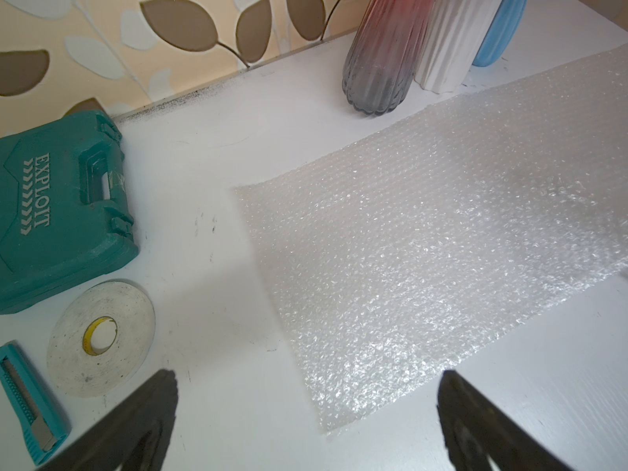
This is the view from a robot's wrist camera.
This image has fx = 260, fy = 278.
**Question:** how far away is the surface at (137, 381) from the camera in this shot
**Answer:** approximately 29.5 cm

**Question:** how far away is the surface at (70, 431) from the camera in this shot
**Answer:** approximately 27.8 cm

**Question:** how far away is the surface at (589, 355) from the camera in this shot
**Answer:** approximately 28.4 cm

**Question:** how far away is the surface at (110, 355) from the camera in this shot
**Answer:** approximately 29.8 cm

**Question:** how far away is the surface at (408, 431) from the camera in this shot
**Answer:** approximately 26.6 cm

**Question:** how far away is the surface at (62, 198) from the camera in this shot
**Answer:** approximately 32.9 cm

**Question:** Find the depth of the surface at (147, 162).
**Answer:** approximately 41.5 cm

